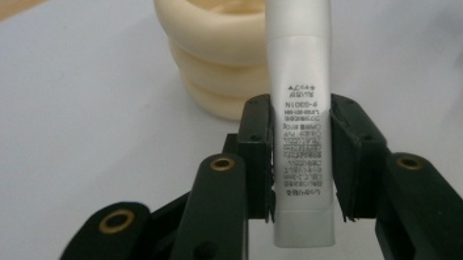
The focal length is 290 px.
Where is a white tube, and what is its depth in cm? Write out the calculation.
Pixel: (298, 108)
Edges: (274, 111), (328, 110)
Size in the image = sqrt((328 - 274)^2 + (111 - 110)^2) = 54 px
True size ≈ 1.6 cm
Distance from the camera = focal length * true size / size in the image = 290 * 1.6 / 54 = 8.6 cm
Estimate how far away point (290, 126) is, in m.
0.084
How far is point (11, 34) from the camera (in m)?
0.261
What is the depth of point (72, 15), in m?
0.278
